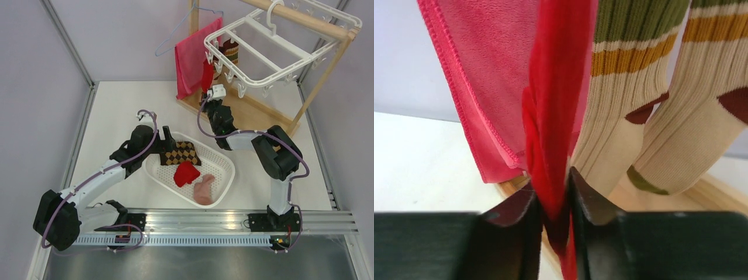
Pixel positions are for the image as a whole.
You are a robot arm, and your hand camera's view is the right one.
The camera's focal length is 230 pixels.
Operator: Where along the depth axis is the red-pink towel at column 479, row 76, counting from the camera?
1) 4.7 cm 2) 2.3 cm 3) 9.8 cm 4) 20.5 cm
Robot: 4) 20.5 cm
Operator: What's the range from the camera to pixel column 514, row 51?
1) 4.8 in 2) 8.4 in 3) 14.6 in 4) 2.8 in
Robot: 2) 8.4 in
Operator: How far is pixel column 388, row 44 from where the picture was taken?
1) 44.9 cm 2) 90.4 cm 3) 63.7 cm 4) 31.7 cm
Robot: 1) 44.9 cm
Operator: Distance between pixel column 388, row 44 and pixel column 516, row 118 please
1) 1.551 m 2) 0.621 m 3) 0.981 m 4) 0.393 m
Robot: 4) 0.393 m
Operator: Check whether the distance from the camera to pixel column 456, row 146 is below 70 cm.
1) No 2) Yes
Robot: 2) Yes
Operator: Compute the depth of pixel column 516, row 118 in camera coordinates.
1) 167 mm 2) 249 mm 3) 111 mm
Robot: 2) 249 mm
